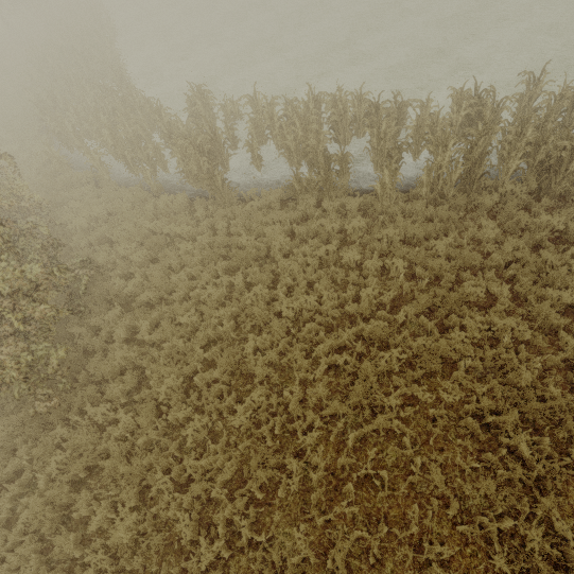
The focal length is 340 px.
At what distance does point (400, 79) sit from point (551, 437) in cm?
1562

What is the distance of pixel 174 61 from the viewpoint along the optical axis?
2262 cm

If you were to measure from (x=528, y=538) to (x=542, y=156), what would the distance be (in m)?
8.31

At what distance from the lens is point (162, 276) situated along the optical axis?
32.3 ft

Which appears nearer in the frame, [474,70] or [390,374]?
[390,374]

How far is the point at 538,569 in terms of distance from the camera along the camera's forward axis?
4.91 meters

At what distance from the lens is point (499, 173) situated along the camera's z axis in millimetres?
9142

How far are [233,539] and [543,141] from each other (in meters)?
11.1

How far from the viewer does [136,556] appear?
6.20 meters

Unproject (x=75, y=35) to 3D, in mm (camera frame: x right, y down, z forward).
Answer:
(-13214, -15819, 22592)

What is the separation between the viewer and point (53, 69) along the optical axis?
2113 cm

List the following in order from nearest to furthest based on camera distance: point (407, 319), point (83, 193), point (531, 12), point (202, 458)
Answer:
point (202, 458)
point (407, 319)
point (83, 193)
point (531, 12)

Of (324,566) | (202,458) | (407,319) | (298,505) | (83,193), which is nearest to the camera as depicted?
(324,566)

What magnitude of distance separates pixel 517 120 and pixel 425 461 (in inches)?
405

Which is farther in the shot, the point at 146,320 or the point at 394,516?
the point at 146,320

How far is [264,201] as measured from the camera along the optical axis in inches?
437

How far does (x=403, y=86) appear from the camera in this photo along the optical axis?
49.4 feet

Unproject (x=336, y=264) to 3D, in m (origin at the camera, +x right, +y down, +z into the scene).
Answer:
(1.37, -0.59, 9.14)

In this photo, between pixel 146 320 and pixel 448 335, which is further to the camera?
pixel 146 320

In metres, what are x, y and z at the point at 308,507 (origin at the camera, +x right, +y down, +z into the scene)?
(0.40, 4.04, 6.11)

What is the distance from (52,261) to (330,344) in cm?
758

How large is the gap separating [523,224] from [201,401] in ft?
28.9

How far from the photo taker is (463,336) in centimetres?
693
